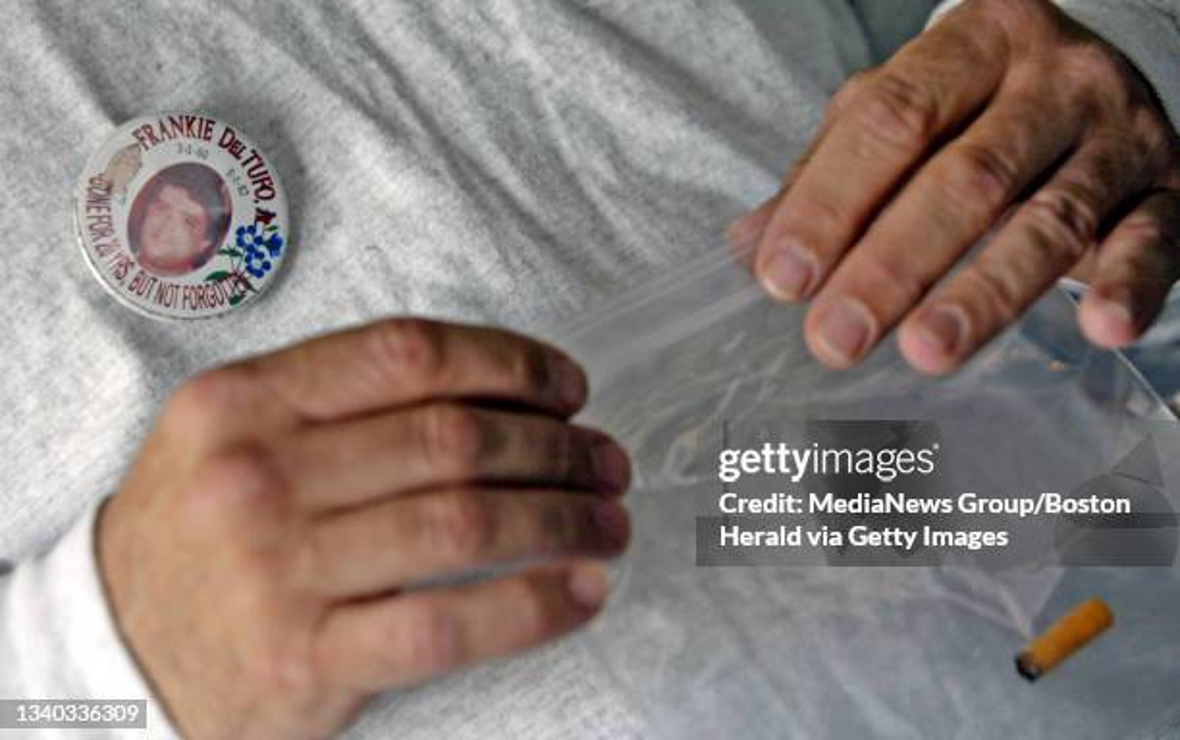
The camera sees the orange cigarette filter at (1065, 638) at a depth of 415 millimeters.
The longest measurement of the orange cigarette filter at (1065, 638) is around 26 millimeters.
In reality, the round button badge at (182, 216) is 55 millimeters wide.
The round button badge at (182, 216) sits 451 millimeters from the camera.
